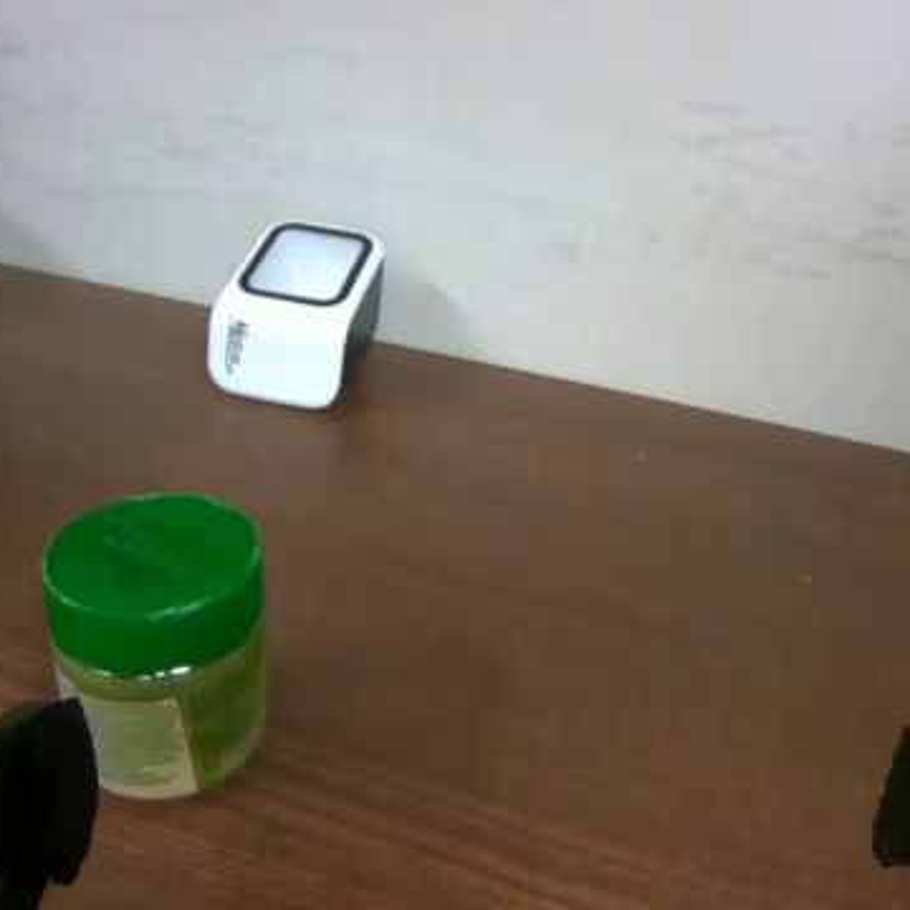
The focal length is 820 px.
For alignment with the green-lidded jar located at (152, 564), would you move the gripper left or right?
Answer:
left
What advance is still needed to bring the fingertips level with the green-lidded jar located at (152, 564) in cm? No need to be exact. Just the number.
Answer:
14
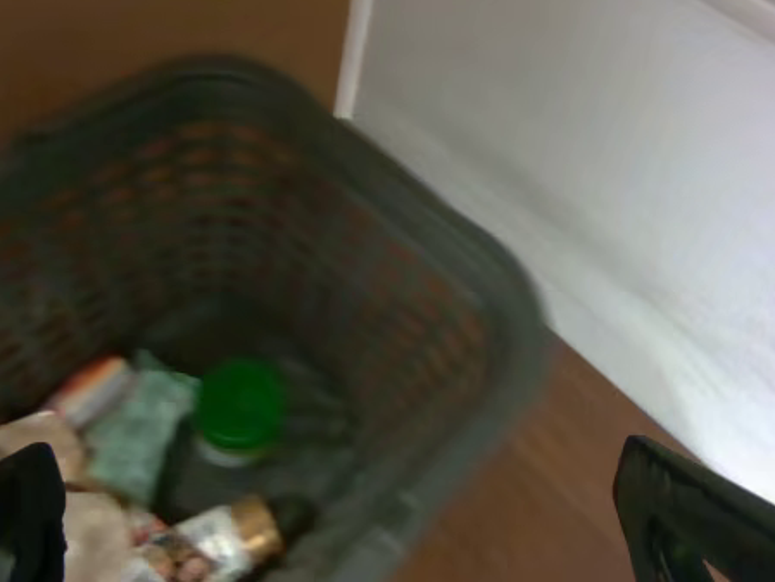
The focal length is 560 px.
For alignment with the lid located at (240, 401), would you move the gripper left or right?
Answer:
left
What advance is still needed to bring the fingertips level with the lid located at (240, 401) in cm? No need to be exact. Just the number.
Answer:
29
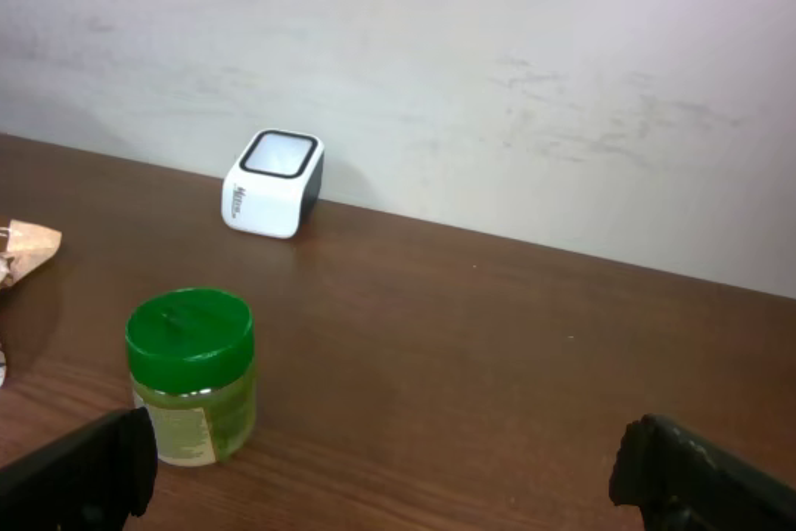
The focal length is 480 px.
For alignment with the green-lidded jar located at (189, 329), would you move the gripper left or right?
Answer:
left
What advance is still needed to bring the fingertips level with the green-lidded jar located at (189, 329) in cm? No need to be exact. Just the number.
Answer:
14
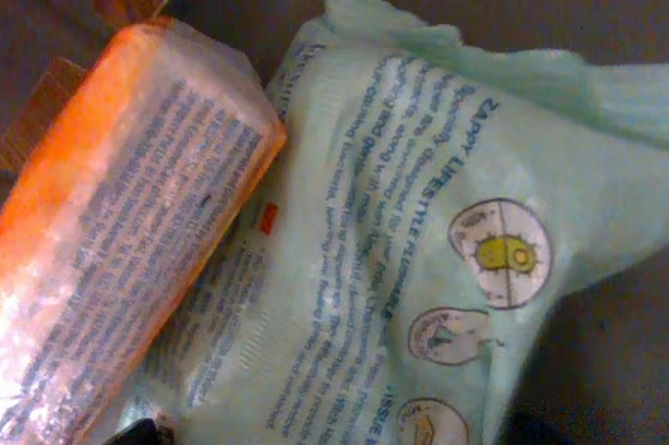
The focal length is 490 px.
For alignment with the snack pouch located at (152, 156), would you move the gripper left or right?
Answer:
left
